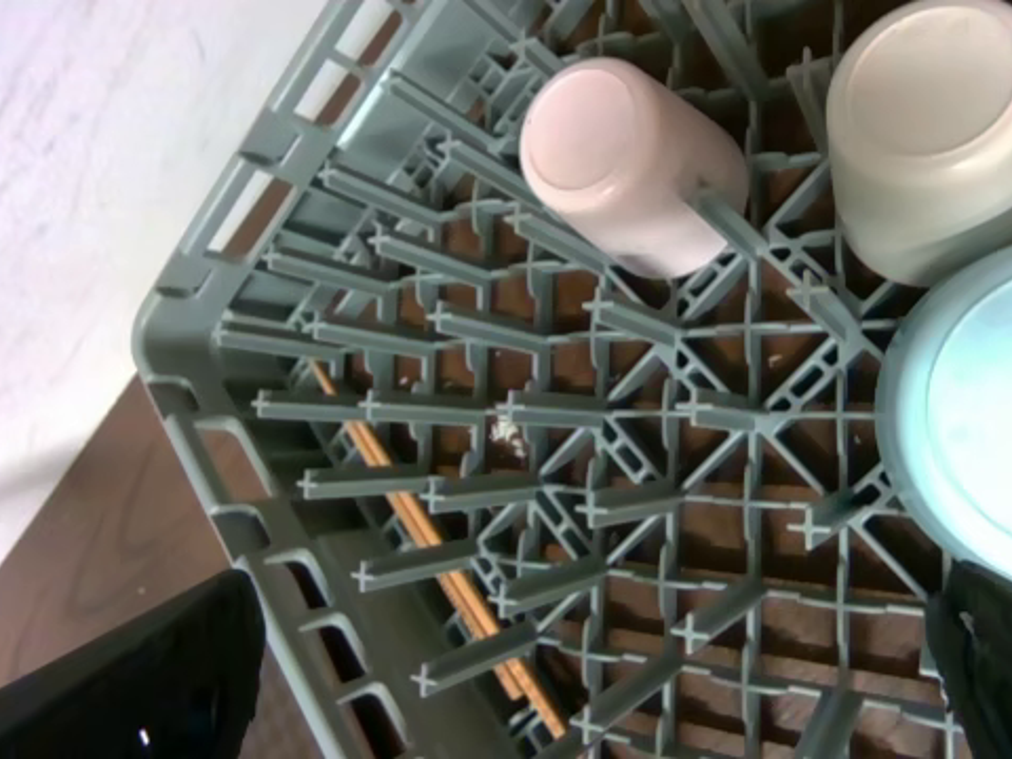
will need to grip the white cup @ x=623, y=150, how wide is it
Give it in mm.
84 millimeters
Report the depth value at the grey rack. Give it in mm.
364 millimeters
